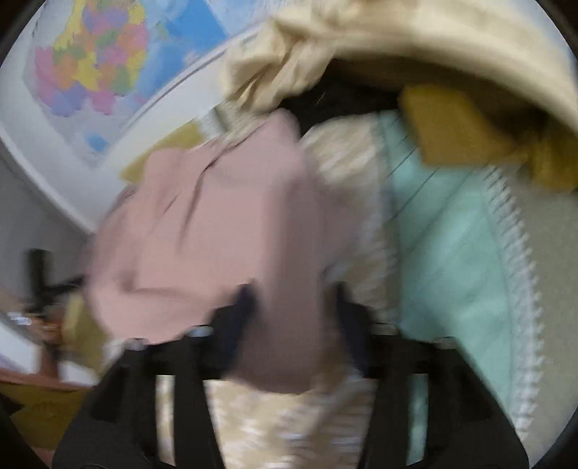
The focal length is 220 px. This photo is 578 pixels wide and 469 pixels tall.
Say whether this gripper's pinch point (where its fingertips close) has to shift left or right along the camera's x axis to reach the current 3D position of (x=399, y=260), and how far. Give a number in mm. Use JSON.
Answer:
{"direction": "right", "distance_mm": 70}

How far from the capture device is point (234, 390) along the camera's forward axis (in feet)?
0.389

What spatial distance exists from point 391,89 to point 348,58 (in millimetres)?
58

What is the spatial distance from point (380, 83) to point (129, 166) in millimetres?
732

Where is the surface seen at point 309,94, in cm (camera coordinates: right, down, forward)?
(2.3, -15.8, 21.2)

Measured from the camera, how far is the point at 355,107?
8.34 inches

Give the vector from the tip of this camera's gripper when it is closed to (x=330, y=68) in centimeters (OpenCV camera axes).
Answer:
(4.1, -20.6, 4.6)

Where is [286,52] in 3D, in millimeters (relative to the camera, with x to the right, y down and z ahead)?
(-3, -196, 178)

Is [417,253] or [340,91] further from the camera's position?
[340,91]

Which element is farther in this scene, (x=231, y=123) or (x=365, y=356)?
(x=231, y=123)

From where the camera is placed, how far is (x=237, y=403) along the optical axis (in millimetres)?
112

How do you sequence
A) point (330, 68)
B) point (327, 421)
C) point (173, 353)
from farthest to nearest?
point (330, 68) → point (327, 421) → point (173, 353)

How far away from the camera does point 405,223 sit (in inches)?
5.53

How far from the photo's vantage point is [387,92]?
185 millimetres

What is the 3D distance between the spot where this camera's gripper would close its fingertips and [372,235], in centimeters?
6.8

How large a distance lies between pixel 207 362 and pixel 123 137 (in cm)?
69.0

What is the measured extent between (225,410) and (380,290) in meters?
0.132

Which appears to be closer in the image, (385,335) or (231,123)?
(385,335)

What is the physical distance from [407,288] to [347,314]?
0.054 metres

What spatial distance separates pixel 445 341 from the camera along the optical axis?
0.202ft

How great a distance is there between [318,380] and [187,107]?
52.5cm

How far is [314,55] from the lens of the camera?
16.5cm

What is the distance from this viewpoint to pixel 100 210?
83.9cm

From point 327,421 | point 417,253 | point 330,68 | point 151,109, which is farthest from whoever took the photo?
point 151,109

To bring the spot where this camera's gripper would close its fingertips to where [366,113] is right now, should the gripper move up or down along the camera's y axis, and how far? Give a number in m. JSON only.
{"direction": "up", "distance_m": 0.176}

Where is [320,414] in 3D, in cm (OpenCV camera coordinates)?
(1.7, 10.1, 9.2)

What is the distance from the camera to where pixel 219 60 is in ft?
1.002
